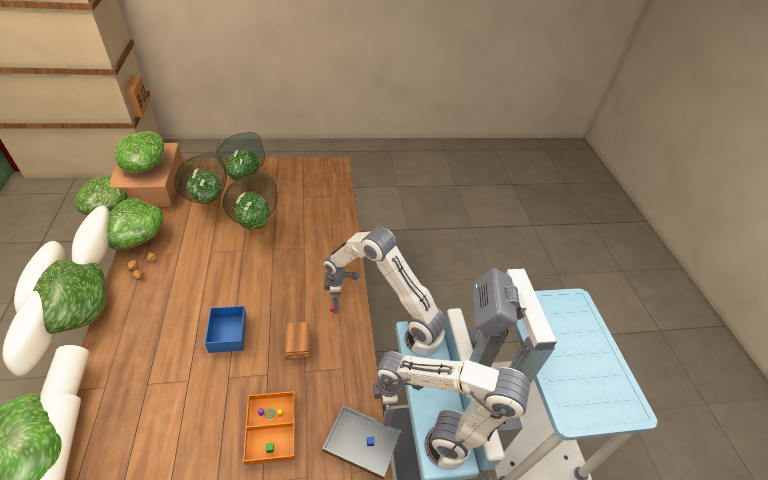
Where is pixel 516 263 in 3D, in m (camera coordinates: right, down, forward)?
(0.953, 0.169, 3.249)

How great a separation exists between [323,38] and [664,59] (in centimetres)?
261.9

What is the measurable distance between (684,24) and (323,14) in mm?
2624

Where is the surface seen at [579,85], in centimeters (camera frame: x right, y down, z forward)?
(176.0, -139.1, 406.9)

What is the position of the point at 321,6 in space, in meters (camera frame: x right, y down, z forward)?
(-0.457, -1.707, 3.303)

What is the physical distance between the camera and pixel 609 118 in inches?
162.41

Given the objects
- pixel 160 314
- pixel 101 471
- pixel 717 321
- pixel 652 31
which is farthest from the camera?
pixel 652 31

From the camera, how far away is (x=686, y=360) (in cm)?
280.4

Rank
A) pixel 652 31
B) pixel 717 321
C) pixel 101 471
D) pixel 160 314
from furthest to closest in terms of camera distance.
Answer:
pixel 652 31 → pixel 717 321 → pixel 160 314 → pixel 101 471

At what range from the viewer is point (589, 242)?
3.466 metres

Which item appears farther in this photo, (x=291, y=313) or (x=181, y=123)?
(x=181, y=123)

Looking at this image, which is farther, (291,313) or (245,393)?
(291,313)

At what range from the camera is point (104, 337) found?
173.1 cm

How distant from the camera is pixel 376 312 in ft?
9.366

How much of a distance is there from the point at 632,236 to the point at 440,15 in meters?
2.278

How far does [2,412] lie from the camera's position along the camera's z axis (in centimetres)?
136.9

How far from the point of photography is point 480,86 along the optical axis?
394.6 centimetres

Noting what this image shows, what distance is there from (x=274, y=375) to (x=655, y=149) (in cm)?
341.9

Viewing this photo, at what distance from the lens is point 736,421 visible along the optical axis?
255.2 centimetres

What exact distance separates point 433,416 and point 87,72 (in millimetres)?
3014

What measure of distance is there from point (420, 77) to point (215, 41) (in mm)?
1630

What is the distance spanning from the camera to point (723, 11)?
2959 mm

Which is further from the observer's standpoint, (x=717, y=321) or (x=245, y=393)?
(x=717, y=321)
